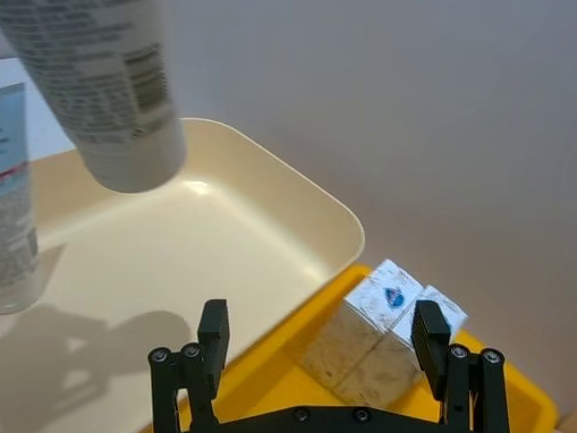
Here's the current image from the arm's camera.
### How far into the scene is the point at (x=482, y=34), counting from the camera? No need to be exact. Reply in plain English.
Judging by eye, the point at (x=482, y=34) is 30 centimetres from the camera.

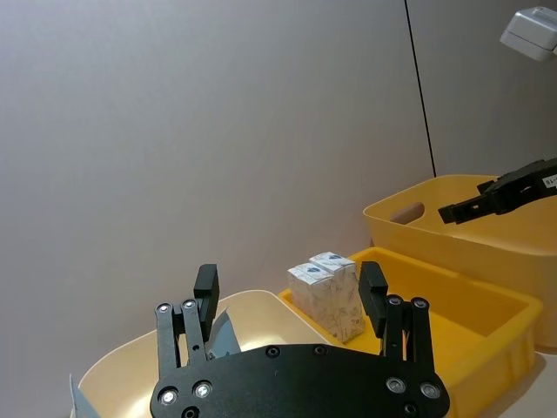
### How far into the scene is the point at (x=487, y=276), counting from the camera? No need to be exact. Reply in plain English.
Judging by eye, the point at (x=487, y=276) is 36 centimetres from the camera.

